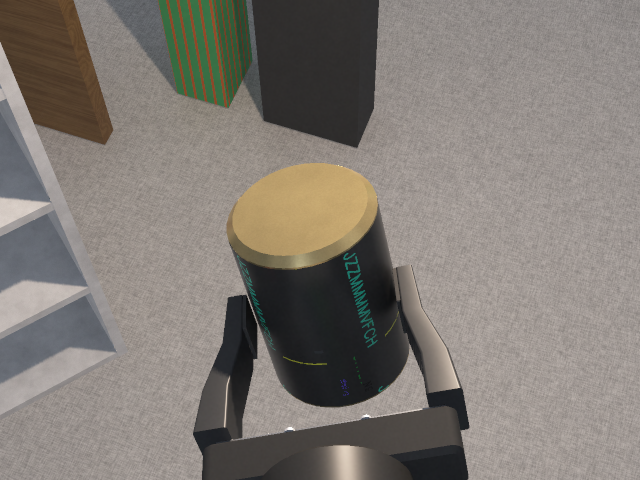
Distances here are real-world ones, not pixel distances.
distance from the spot at pixel (35, 17) to the spot at pixel (502, 0)?
96 centimeters.

For this image, determine the depth of the can located at (320, 282).
49 centimeters.

Compared with the spot at pixel (235, 457), is the spot at pixel (502, 0) closer to the camera?
No.

For this image, is the spot at pixel (294, 305) less than 30 centimeters away from the camera?
No.

How far from the camera would you say the spot at pixel (205, 423) is?
48 centimeters.

how about the spot at pixel (417, 414), is it farther than 30 centimeters from the camera
Yes.

Estimate the distance between the camera and the spot at pixel (35, 17).
174 centimeters.

